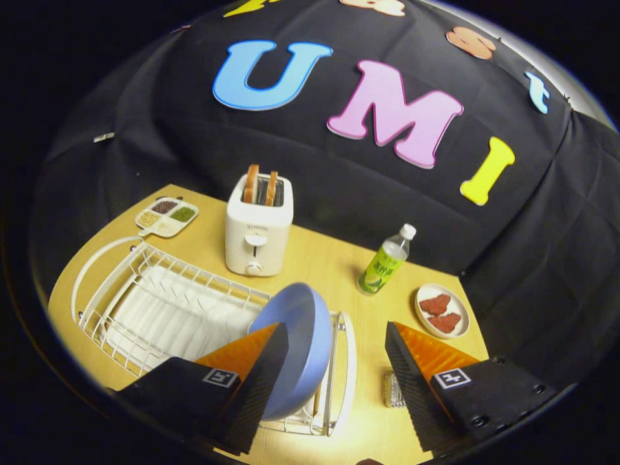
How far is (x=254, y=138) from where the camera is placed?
542mm

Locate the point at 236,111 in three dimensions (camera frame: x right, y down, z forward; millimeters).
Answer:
(-230, -398, 489)

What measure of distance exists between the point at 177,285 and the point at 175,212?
10.57 inches

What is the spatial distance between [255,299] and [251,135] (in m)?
0.50

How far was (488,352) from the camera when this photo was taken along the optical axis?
53.3 centimetres

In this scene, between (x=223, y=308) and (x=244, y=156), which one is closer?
(x=223, y=308)

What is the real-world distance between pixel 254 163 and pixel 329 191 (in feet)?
0.81

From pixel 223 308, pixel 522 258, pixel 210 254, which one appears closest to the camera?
pixel 223 308

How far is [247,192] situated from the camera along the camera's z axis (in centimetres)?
37.9

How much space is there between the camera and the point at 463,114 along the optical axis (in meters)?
0.42

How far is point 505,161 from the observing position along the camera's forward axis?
18.69 inches

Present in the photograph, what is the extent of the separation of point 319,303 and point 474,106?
760 millimetres

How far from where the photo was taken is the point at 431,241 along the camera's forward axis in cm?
70.3

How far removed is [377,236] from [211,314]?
0.58 m

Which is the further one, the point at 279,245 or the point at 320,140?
the point at 320,140

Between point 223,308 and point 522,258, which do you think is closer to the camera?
point 223,308

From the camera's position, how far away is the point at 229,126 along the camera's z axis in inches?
20.50

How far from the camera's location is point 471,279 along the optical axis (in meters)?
0.77

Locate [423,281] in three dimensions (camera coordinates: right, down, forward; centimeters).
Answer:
(33.6, 16.8, 55.3)

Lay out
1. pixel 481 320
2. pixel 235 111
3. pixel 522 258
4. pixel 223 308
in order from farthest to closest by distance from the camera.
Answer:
pixel 481 320, pixel 522 258, pixel 235 111, pixel 223 308

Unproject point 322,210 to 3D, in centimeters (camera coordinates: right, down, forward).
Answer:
(3.8, -7.8, 66.0)

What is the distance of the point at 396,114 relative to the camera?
1.514 feet

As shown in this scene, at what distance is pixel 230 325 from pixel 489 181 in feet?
2.94
